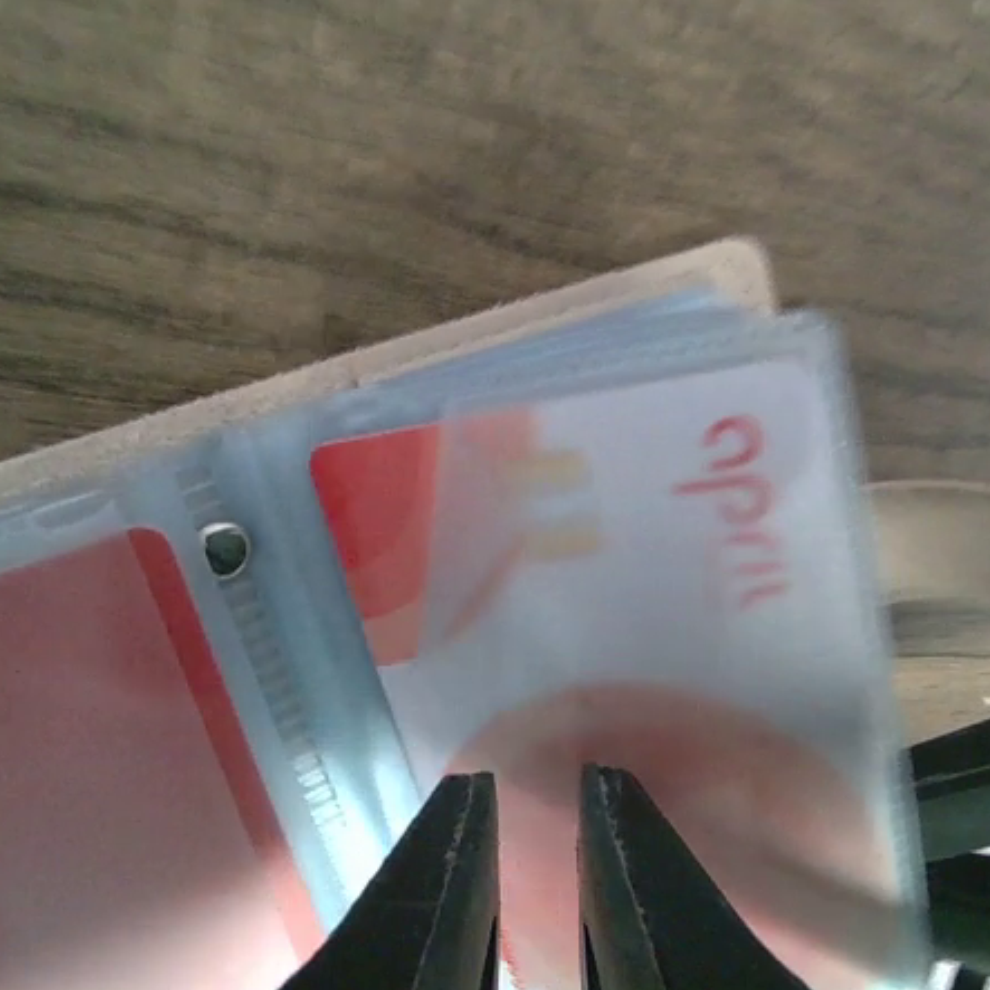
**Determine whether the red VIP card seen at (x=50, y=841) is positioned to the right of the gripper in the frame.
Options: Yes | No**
No

